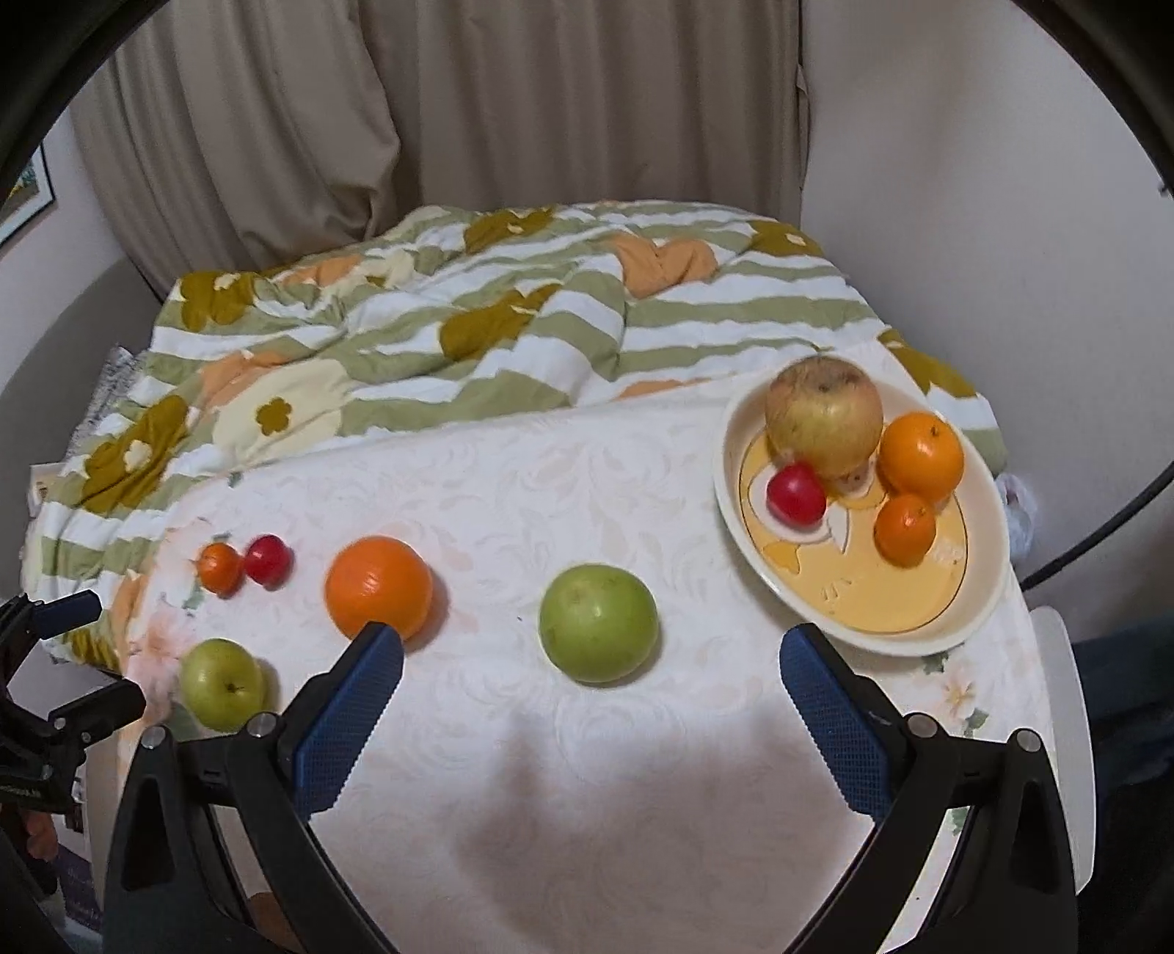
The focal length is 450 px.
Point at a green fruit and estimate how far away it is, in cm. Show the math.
Pixel: (596, 617)
Opposite edges: (538, 623), (657, 623)
Size in pixels = 657 − 538 = 119 px
True size ≈ 5.0 cm
Distance = focal length × true size ÷ size in pixels = 450 × 5.0 ÷ 119 = 18.9 cm
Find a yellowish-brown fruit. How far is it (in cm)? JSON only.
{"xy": [825, 419], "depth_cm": 20.5}
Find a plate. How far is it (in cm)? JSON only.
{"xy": [829, 571], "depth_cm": 21.5}
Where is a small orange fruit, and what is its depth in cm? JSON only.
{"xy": [902, 531], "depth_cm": 19.7}
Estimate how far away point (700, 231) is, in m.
0.82
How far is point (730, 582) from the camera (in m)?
0.22
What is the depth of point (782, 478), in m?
0.22
